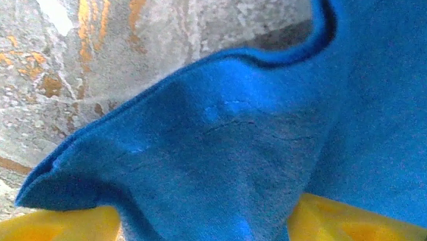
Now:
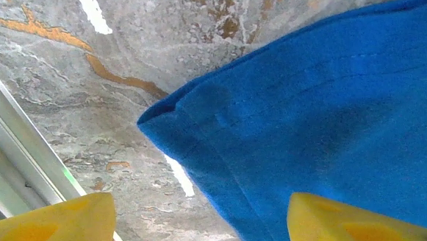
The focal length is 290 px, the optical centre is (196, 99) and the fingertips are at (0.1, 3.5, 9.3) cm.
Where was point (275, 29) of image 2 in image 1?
[104, 80]
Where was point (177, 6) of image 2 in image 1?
out of view
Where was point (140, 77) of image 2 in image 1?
out of view
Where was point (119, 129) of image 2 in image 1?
out of view
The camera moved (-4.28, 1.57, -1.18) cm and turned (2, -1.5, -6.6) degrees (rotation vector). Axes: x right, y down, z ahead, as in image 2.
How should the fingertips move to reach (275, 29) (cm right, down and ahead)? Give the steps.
Match in image 1: (104, 80)
Lens distortion: small
With the camera's turn undone = (104, 80) rotated by (-2, 1.5, 6.6) degrees = (115, 80)
Parallax in x = 115 - 275 = -160 px
Pixels from centre = 115 - 196 = -81 px
Depth = (focal length * move right - pixels from centre * move ahead) / parallax = (290 * (-4.28) - (-81) * (-1.18)) / (-160) = (-1241.2 - 95.58) / (-160) = -1336.78 / (-160) = 8.4 cm
Right of the camera = (x - centre x) * depth / focal length = (275 - 196) * 8.4 / 290 = 2.3 cm
Down from the camera = (y - centre y) * depth / focal length = (29 - 99) * 8.4 / 290 = -2.0 cm
Offset = (right, down, depth) - fingertips = (2.3, -2.0, 8.4) - (0.1, 3.5, 9.3) = (2.2, -5.5, -0.9) cm
Is that point where the fingertips would close? no
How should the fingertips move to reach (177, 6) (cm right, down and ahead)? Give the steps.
Match in image 1: out of view, so can't triangulate
Depth ≈ 8.0 cm
Right of the camera = (x - centre x) * depth / focal length = (177 - 196) * 8.0 / 290 = -0.5 cm
Down from the camera = (y - centre y) * depth / focal length = (6 - 99) * 8.0 / 290 = -2.6 cm
Offset = (right, down, depth) - fingertips = (-0.5, -2.6, 8.0) - (0.1, 3.5, 9.3) = (-0.6, -6.1, -1.3) cm
Is that point where the fingertips would close? no
